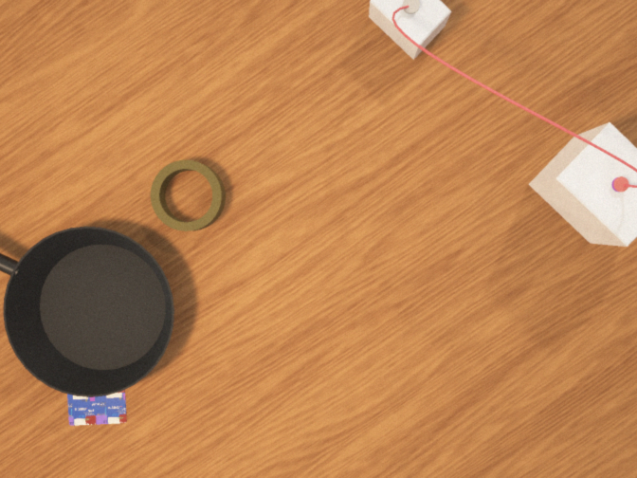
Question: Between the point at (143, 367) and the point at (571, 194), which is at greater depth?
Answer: point at (143, 367)

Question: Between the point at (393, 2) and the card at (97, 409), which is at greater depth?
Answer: card at (97, 409)

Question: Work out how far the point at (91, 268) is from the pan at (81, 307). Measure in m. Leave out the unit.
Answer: 0.060

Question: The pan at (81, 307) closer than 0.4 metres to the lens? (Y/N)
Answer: N

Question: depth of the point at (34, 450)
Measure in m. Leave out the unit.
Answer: 0.826

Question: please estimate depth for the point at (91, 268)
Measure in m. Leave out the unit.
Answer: 0.806

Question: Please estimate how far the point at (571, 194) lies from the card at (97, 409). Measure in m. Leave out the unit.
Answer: 0.736

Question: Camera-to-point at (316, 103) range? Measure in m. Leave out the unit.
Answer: 0.779

